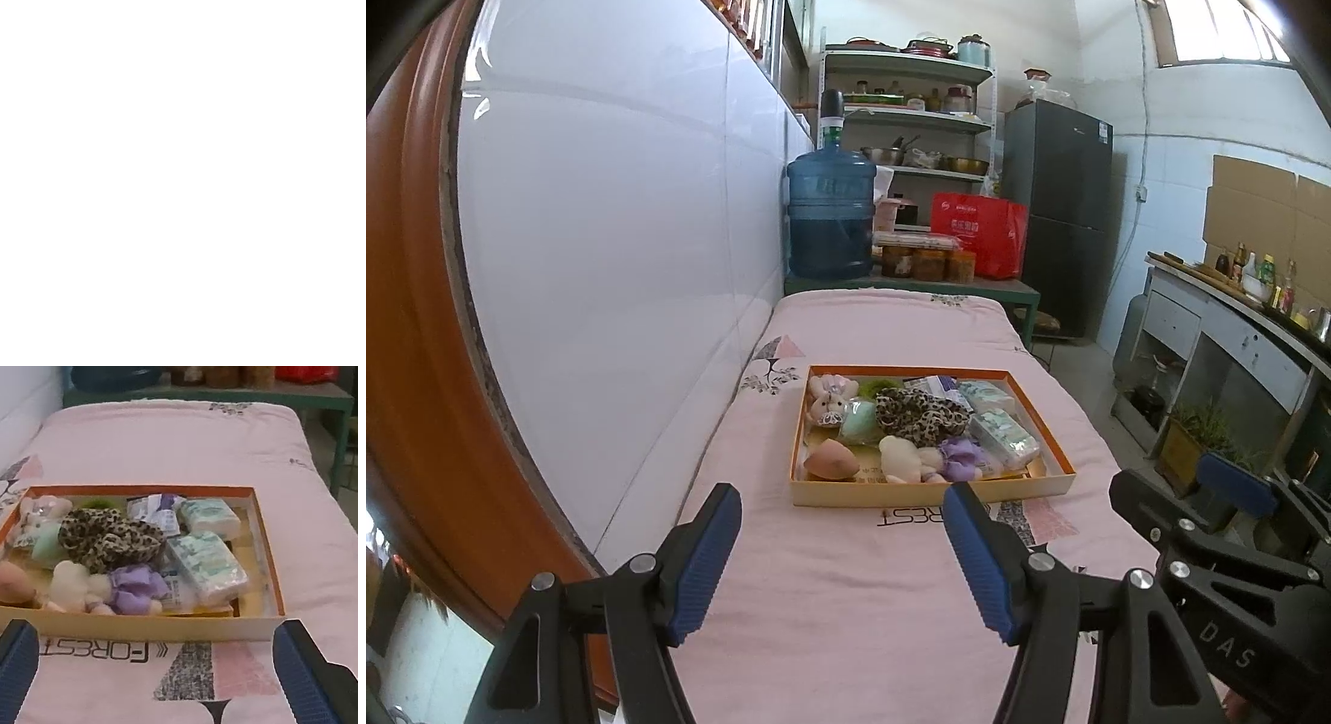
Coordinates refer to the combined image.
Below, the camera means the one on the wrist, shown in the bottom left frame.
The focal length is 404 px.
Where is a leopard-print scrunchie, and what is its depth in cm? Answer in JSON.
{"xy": [111, 536], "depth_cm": 36.8}
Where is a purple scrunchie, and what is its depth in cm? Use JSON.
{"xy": [135, 585], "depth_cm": 34.8}
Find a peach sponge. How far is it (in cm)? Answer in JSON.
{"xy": [8, 580], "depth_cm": 36.1}
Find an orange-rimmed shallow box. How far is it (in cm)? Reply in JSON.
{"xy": [127, 628], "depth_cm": 33.2}
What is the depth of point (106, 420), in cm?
81.2
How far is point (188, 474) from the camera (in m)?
0.611
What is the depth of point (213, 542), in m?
0.389
